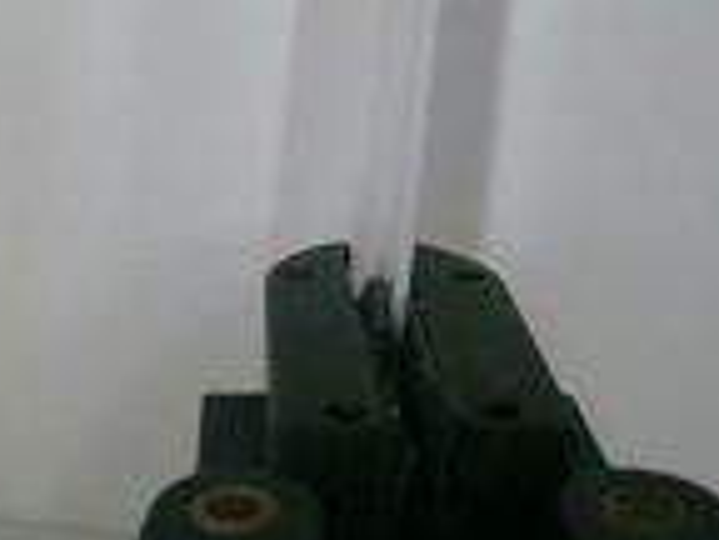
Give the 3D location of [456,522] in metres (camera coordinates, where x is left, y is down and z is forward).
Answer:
(-0.007, 0.019, 0.080)

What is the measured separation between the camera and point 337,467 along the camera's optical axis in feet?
0.258

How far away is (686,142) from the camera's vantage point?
189 mm

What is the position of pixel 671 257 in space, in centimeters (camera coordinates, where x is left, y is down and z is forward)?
(-5.1, -0.2, 18.5)

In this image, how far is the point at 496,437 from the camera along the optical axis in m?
0.079

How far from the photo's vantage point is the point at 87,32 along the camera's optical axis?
18.4 cm

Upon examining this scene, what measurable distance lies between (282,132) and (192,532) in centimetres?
12.1

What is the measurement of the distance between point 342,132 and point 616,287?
0.052 metres

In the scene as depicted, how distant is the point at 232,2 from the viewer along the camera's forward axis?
0.187 meters

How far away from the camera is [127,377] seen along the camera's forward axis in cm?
17.6

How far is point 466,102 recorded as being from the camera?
18.7 centimetres

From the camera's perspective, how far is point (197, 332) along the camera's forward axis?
0.582 feet

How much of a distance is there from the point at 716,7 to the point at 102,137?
4.26 inches

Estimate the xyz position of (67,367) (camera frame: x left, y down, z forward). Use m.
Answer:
(0.049, 0.016, 0.176)

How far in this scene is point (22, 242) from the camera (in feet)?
0.584
